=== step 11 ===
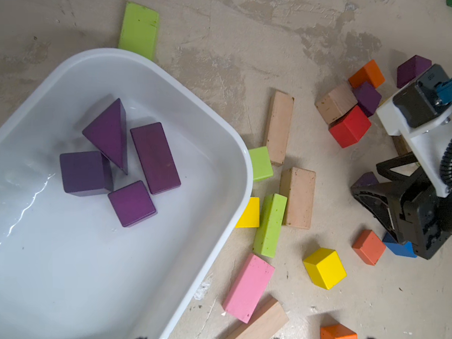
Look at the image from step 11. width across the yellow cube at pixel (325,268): 38 mm
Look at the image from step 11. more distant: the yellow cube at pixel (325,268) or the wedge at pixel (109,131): the yellow cube
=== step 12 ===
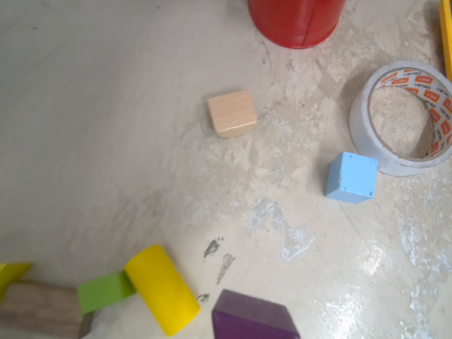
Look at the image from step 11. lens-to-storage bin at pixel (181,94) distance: 198 mm
